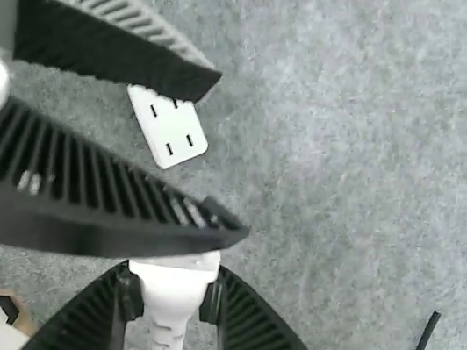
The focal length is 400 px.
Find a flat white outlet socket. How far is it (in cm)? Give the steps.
Pixel: (168, 132)
Edges: (142, 129), (194, 108)
Span in the image = √((194 - 142)² + (129 - 108)²) = 56 px
Actual span ≈ 3.3 cm
Depth = focal length × actual span / span in the image = 400 × 3.3 / 56 = 23.6 cm
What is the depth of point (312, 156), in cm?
26.0
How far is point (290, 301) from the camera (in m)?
0.284
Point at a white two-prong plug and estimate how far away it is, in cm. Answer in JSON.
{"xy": [168, 308], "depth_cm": 12.6}
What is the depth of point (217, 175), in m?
0.252
